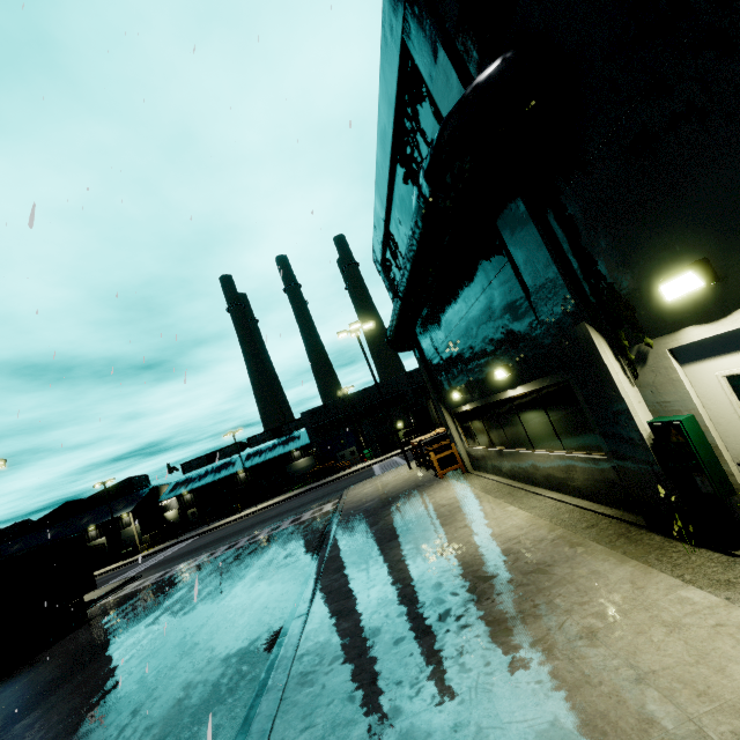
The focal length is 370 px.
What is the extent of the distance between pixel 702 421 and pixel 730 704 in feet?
9.30

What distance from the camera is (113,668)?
9469 mm

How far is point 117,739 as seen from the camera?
20.0 feet

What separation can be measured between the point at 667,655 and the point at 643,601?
2.74 feet

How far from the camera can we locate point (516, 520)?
25.8ft

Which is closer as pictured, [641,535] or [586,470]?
[641,535]

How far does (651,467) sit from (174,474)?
78.5 meters

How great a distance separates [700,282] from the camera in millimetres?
3688

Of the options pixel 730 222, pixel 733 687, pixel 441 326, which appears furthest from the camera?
pixel 441 326

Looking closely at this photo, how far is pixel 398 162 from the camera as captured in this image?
1068cm

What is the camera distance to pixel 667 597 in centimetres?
400

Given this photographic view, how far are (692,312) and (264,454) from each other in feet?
194

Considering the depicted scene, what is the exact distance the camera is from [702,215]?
3594 millimetres

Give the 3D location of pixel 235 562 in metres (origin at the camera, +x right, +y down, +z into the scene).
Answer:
(-6.26, 8.95, 17.20)

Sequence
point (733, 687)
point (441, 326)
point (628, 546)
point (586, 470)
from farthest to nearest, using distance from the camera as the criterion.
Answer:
point (441, 326), point (586, 470), point (628, 546), point (733, 687)

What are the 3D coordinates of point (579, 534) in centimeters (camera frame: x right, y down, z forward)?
(368, 289, 649)

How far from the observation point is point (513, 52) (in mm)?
4773

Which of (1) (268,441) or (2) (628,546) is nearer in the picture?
(2) (628,546)

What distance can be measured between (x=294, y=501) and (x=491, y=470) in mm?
28101

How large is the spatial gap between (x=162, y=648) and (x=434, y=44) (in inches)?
582

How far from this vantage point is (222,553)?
2156 centimetres

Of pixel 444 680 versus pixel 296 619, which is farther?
pixel 296 619

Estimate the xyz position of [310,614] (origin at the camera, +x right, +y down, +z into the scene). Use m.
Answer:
(-1.17, 4.81, 7.28)
